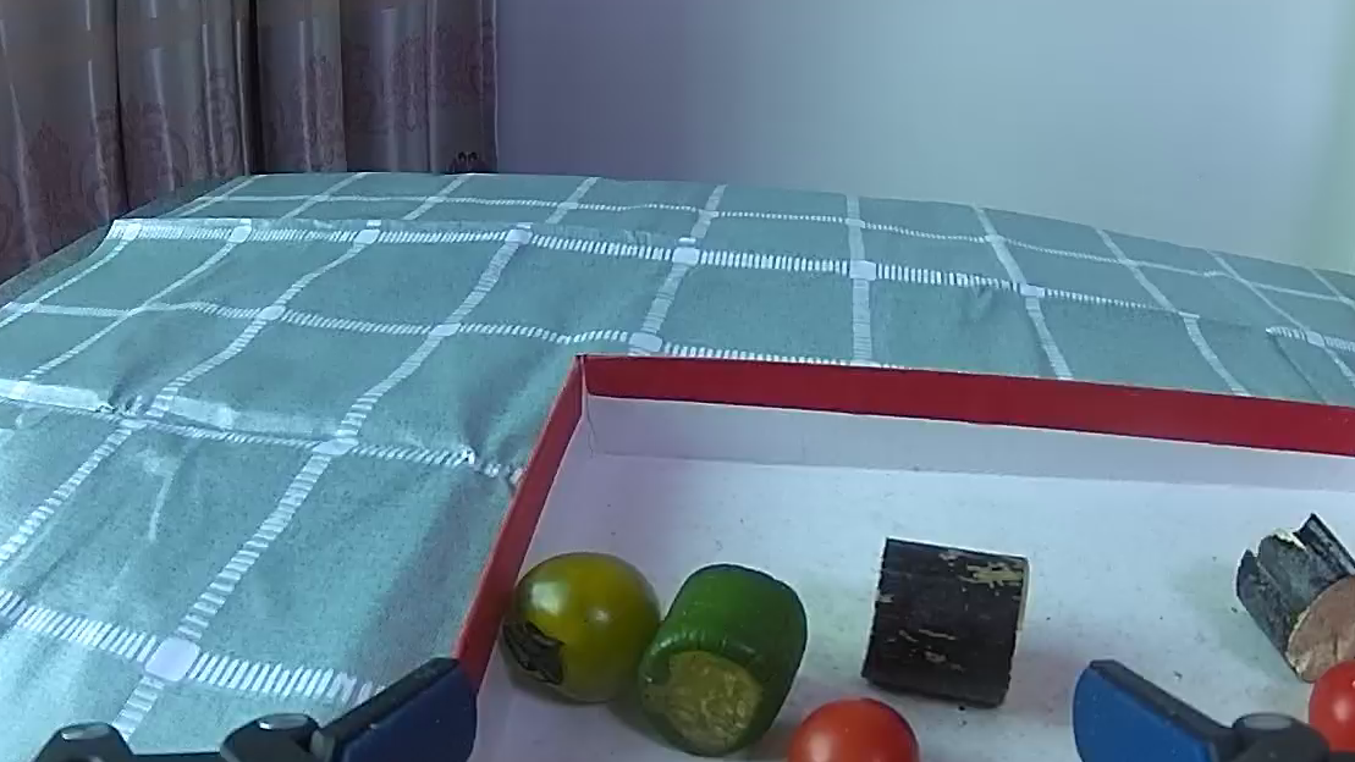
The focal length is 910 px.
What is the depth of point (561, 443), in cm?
25.6
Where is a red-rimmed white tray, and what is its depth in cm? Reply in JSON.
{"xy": [1130, 496], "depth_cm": 29.4}
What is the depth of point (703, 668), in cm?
18.2
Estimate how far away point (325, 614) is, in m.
0.22
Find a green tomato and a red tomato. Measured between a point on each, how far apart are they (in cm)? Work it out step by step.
Green tomato: pixel (580, 623), depth ≈ 18.6 cm
Red tomato: pixel (852, 755), depth ≈ 16.8 cm
Offset across the image ≈ 6.0 cm
Depth offset = 18.6 - 16.8 = 1.8 cm
Straight-line distance = sqrt(offset across the image^2 + depth offset^2) = sqrt(6.0^2 + 1.8^2) = 6.3 cm
